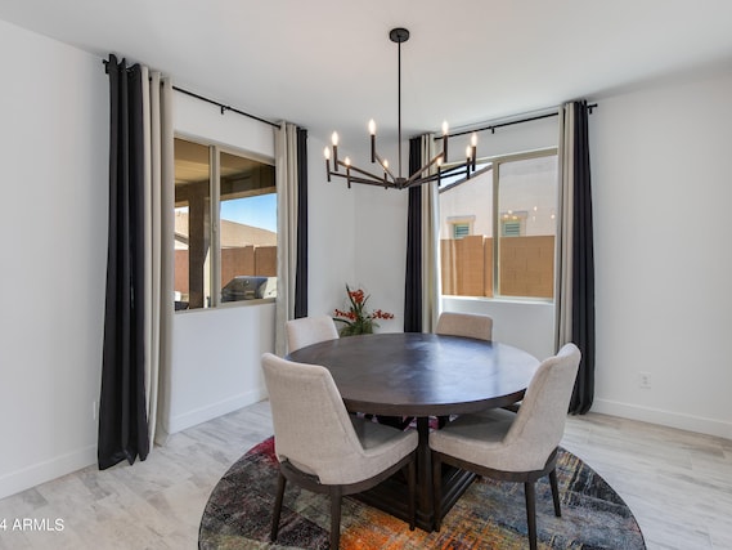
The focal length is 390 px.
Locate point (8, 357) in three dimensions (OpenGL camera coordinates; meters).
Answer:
(-2.05, -0.47, -2.35)

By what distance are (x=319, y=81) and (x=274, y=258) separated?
1.66 metres

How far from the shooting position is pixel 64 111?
2551 mm

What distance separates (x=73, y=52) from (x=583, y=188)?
3798mm

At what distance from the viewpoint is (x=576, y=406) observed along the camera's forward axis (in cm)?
325

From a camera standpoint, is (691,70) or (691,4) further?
(691,70)

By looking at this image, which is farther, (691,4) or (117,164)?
(117,164)

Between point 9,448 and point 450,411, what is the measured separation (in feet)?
8.38

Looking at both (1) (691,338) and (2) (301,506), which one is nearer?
(2) (301,506)

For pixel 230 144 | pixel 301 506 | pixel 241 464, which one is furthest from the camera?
pixel 230 144

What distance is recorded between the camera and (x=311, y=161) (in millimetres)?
4324

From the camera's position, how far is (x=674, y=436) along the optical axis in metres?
2.85

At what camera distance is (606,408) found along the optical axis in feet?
10.7

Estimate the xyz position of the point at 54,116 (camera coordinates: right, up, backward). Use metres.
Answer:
(-1.92, 0.98, -2.51)

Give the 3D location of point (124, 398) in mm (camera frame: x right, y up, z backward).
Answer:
(-1564, -801, -2619)

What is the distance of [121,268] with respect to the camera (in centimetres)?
263

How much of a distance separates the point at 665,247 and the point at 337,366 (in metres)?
2.78

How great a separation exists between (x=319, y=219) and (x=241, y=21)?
2.29 meters

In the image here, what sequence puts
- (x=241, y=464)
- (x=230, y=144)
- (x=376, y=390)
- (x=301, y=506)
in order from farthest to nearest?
(x=230, y=144) > (x=241, y=464) > (x=301, y=506) > (x=376, y=390)

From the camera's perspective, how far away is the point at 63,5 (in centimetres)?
216

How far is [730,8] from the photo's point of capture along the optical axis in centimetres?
204

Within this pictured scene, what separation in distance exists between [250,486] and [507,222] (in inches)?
124

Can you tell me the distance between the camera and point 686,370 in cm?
296
